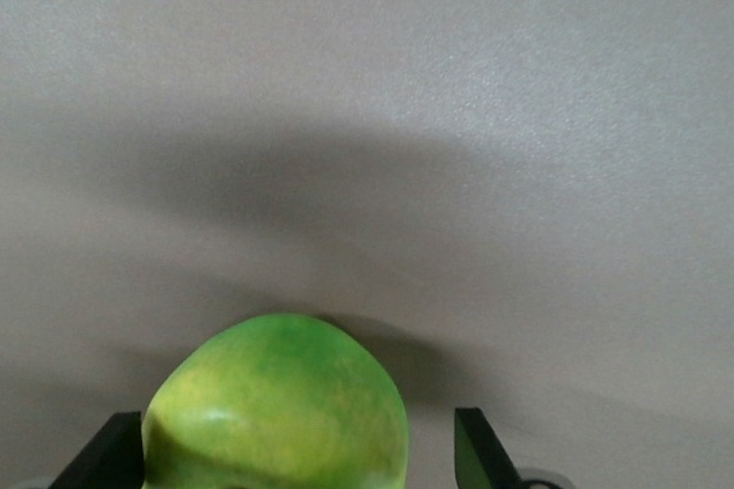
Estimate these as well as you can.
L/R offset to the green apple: Left 0.5 centimetres.
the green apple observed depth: 13.4 centimetres.
